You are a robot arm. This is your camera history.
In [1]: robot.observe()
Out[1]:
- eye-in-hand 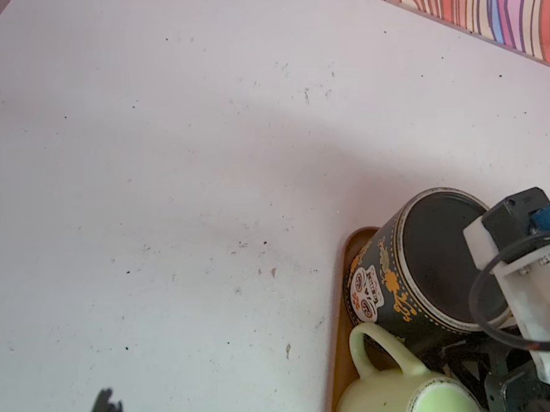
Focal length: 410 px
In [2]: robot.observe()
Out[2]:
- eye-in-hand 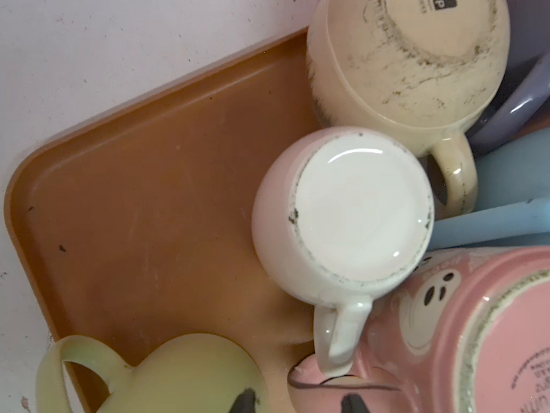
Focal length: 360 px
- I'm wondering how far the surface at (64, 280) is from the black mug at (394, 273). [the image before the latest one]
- 248 millimetres
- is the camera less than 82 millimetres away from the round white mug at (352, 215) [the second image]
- No
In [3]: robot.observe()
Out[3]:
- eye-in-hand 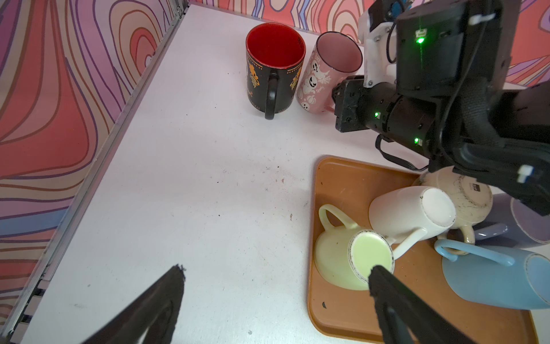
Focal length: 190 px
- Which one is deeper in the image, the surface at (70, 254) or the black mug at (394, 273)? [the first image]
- The surface at (70, 254)
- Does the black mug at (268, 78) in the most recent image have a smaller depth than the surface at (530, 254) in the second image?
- No
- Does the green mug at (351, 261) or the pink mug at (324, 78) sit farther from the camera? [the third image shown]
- The pink mug
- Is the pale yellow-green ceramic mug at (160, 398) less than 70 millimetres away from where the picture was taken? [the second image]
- No
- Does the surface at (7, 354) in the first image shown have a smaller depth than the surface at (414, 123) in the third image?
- No
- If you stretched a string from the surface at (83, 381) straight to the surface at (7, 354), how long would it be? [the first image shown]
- 53 millimetres
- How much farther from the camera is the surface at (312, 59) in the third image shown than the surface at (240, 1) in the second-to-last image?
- 94 millimetres
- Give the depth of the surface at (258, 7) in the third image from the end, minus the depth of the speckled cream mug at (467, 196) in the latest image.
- 212 millimetres
